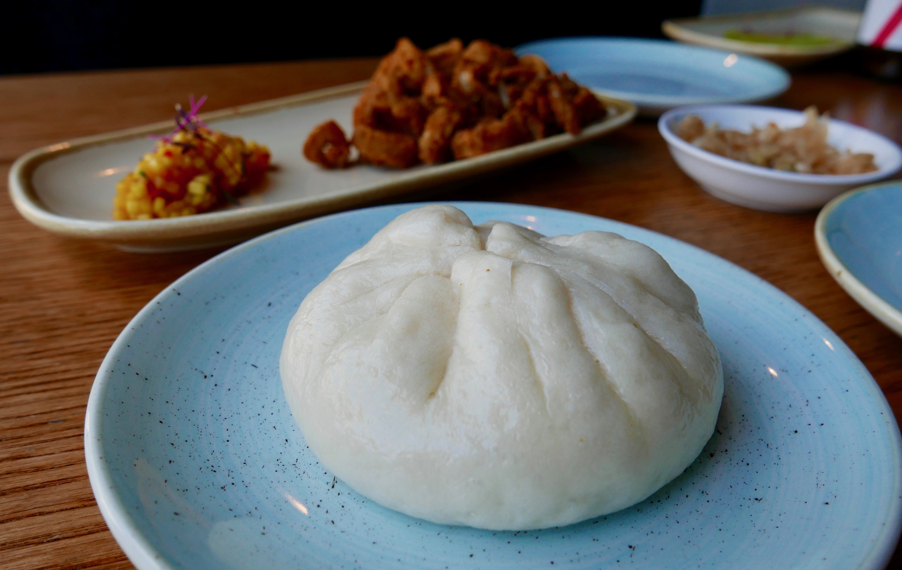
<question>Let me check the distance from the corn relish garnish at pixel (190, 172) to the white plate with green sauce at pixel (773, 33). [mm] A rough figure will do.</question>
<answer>582</answer>
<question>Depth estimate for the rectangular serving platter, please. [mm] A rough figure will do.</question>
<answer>317</answer>
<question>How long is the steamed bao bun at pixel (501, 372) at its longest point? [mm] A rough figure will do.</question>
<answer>107</answer>
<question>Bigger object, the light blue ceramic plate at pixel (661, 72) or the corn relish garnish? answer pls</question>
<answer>light blue ceramic plate</answer>
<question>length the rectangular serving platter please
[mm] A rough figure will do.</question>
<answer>274</answer>
